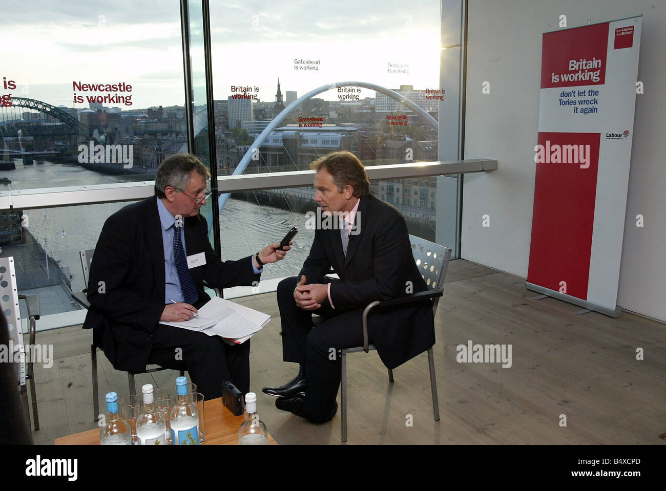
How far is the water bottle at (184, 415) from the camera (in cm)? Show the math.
Endpoints: (183, 376), (185, 444)
Real size ≈ 19.9 cm
Size in the image = sqrt((185 - 183)^2 + (444 - 376)^2) = 68 px
Focal length ≈ 570 px
Distance = focal length * real size / size in the image = 570 * 19.9 / 68 = 166.8 cm
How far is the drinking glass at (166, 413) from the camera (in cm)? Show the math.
Endpoints: (158, 399), (172, 444)
Real size ≈ 14.4 cm
Size in the image = sqrt((172 - 158)^2 + (444 - 399)^2) = 47 px
Distance = focal length * real size / size in the image = 570 * 14.4 / 47 = 174.6 cm
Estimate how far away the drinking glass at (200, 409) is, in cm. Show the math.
Endpoints: (190, 391), (203, 443)
Real size ≈ 16.2 cm
Size in the image = sqrt((203 - 190)^2 + (443 - 391)^2) = 54 px
Distance = focal length * real size / size in the image = 570 * 16.2 / 54 = 171.0 cm
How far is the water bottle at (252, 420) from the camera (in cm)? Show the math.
Endpoints: (252, 392), (252, 444)
Real size ≈ 15.1 cm
Size in the image = 444 - 392 = 52 px
Distance = focal length * real size / size in the image = 570 * 15.1 / 52 = 165.5 cm
